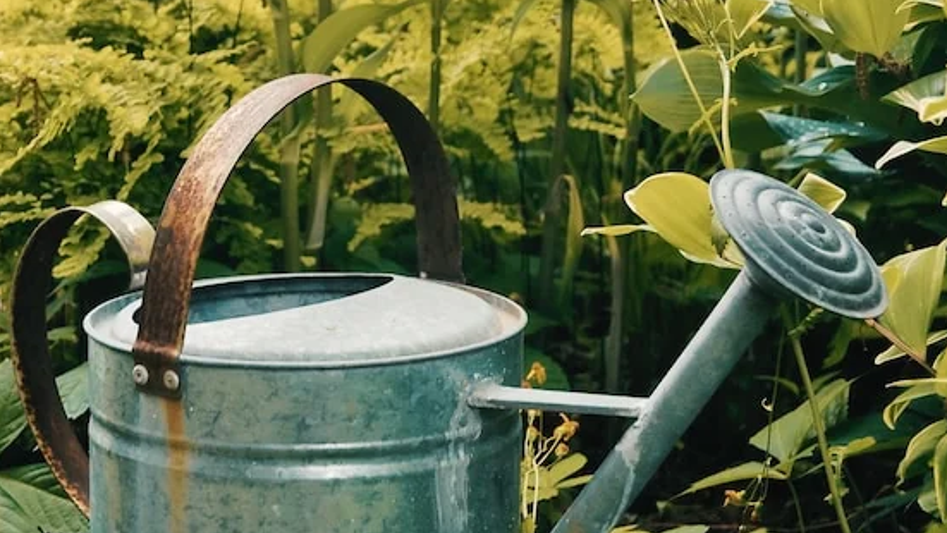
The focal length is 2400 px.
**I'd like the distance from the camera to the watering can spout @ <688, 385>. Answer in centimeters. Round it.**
The watering can spout @ <688, 385> appears at a camera distance of 111 cm.

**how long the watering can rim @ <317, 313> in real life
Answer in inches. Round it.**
The length of the watering can rim @ <317, 313> is about 9 in.

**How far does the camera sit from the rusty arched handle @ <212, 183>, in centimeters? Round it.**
Looking through the camera, the rusty arched handle @ <212, 183> is about 113 cm away.

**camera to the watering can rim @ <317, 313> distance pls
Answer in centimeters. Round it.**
The z-distance from the camera to the watering can rim @ <317, 313> is 119 cm.

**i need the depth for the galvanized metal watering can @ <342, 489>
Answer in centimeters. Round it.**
The camera sees the galvanized metal watering can @ <342, 489> at a depth of 113 cm.

